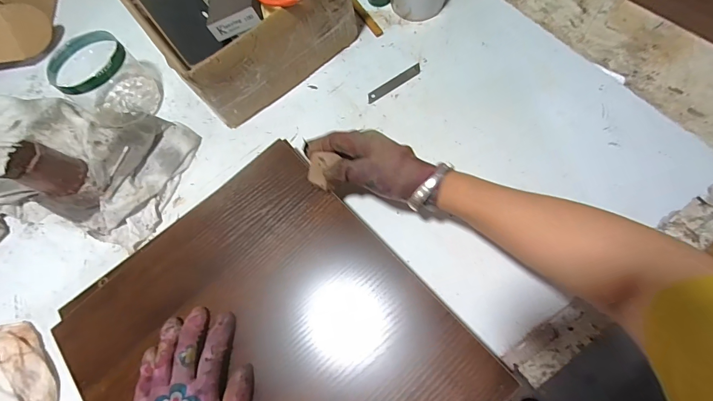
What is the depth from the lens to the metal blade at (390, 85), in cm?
51.1
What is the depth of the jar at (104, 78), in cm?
50.6
